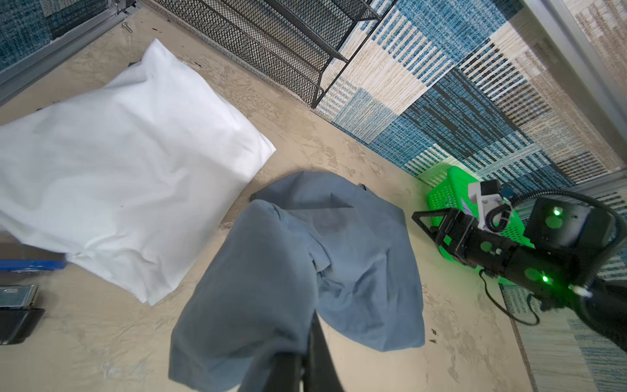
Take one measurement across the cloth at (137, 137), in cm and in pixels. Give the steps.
True size ≈ 26.1 cm
Edge pixels: (56, 251), (188, 67)
Apparent size = √((188 - 56)² + (251 - 67)²) = 226 px
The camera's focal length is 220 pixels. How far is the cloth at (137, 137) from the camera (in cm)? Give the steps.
Distance from the camera = focal length · true size / apparent size = 220 · 26.1 / 226 = 25.4 cm
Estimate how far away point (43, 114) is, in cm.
23.4
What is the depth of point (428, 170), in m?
0.69
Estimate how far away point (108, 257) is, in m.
0.23
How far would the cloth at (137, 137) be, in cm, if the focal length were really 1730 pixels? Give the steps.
Distance from the camera = focal length · true size / apparent size = 1730 · 26.1 / 226 = 199.8 cm
